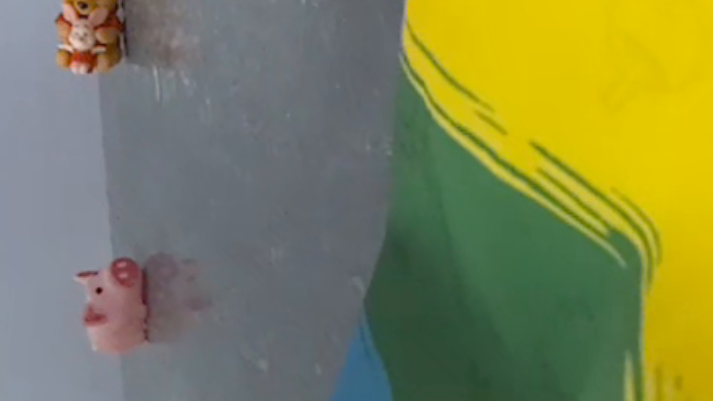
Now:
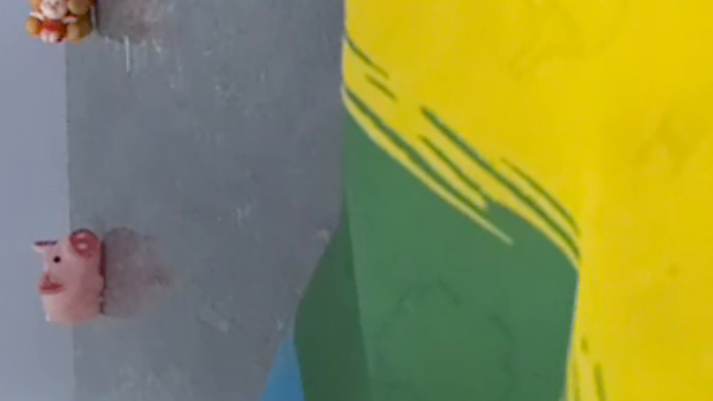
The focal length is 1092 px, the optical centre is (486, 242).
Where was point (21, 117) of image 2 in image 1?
[59, 143]
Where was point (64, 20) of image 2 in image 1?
[92, 50]
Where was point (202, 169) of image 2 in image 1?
[234, 205]
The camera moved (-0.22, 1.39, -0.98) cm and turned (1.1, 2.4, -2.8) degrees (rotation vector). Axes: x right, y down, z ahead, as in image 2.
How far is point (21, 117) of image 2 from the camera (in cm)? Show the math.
Match in image 1: (59, 143)
Lens distortion: small, but non-square pixels can throw off triangulation
Depth: about 64.8 cm
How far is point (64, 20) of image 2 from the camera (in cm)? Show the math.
Match in image 1: (92, 50)
Lens distortion: small, but non-square pixels can throw off triangulation
Depth: about 50.0 cm
